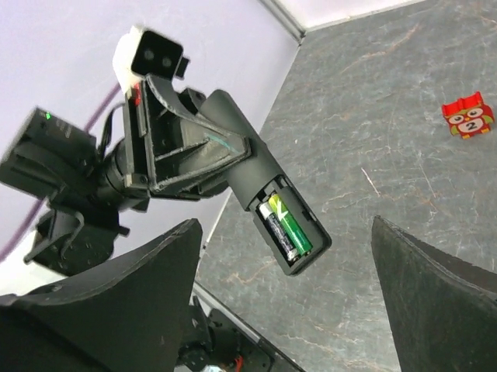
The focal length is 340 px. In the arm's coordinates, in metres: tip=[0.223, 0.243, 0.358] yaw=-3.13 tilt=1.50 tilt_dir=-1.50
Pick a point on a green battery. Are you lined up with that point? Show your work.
Green battery: at (288, 222)
Spot straight below the gripper: (495, 333)
Offset right in the image ≈ -0.032 m
Offset up in the image ≈ 0.028 m
Image right, in the arm's axes = (cos(yaw), sin(yaw)) = (cos(-3.13), sin(-3.13)) = (-1.000, -0.012)
Image up, in the arm's axes = (-sin(yaw), cos(yaw)) = (0.012, -1.000)
Move = offset right · image right + offset up · image up = -0.032 · (-1.000, -0.012) + 0.028 · (0.012, -1.000) = (0.032, -0.028) m
Target = tip + move = (0.223, 0.243) + (0.032, -0.028) = (0.255, 0.215) m
Length of the move = √(0.032² + (-0.028)²) = 0.043 m
Lined up (within 0.02 m)? 0.043 ≥ 0.02, so no
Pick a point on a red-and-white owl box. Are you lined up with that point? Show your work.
Red-and-white owl box: at (467, 112)
Spot straight below the gripper: (495, 333)
Offset right in the image ≈ 0.063 m (measured in the arm's xy plane; from this camera angle, the point appears left of the landing spot)
Offset up in the image ≈ 0.252 m
Image right, in the arm's axes = (cos(yaw), sin(yaw)) = (cos(-3.13), sin(-3.13)) = (-1.000, -0.012)
Image up, in the arm's axes = (-sin(yaw), cos(yaw)) = (0.012, -1.000)
Move = offset right · image right + offset up · image up = 0.063 · (-1.000, -0.012) + 0.252 · (0.012, -1.000) = (-0.060, -0.253) m
Target = tip + move = (0.223, 0.243) + (-0.060, -0.253) = (0.163, -0.010) m
Length of the move = √((-0.060)² + (-0.253)²) = 0.260 m
Lined up (within 0.02 m)? 0.260 ≥ 0.02, so no
